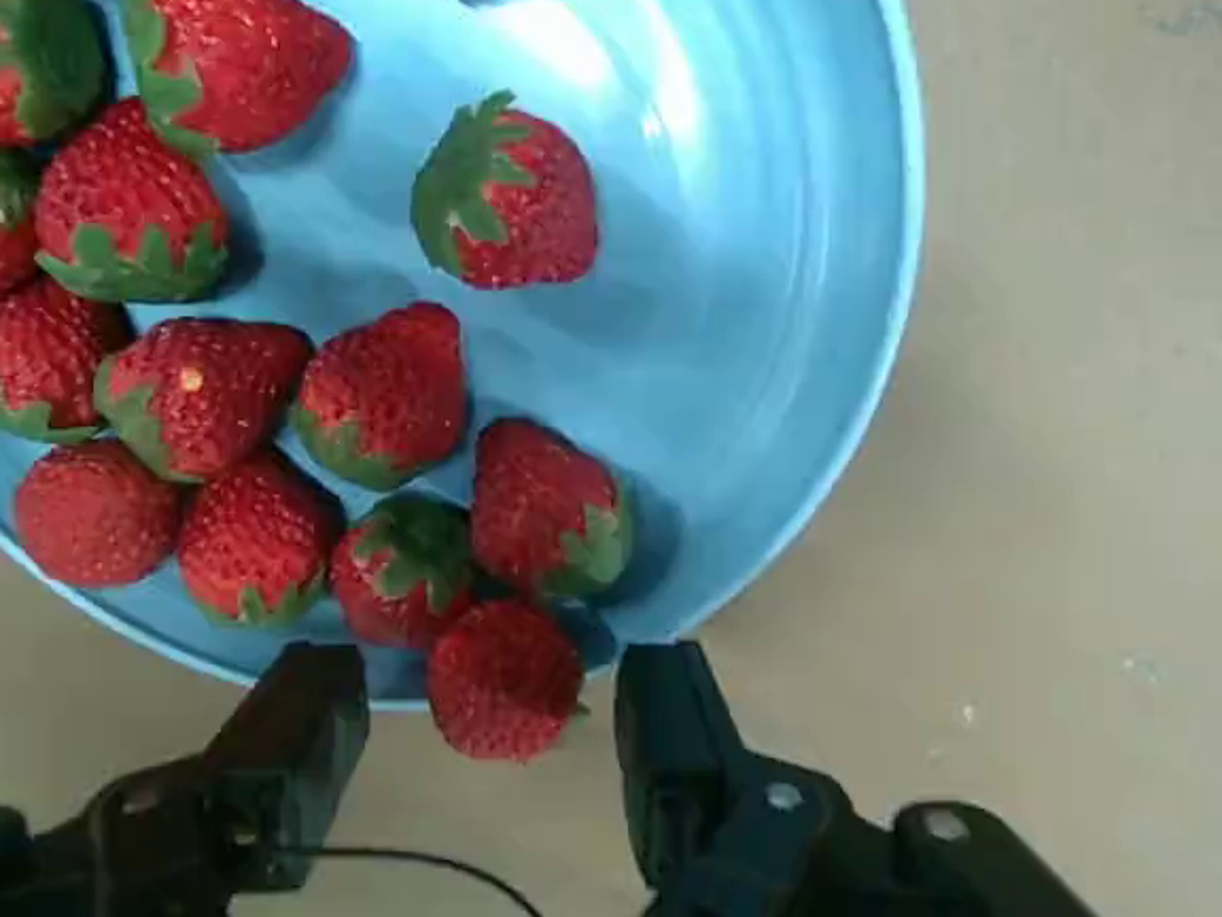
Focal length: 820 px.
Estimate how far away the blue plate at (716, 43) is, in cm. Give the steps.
Real span ~ 13.0 cm
Edge pixels: (232, 283), (911, 283)
Span in pixels = 911 - 232 = 679 px
Depth = focal length * real span / span in pixels = 820 * 13.0 / 679 = 15.7 cm
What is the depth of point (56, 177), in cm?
13.8
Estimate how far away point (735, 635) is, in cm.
20.0
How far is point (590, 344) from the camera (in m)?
0.170
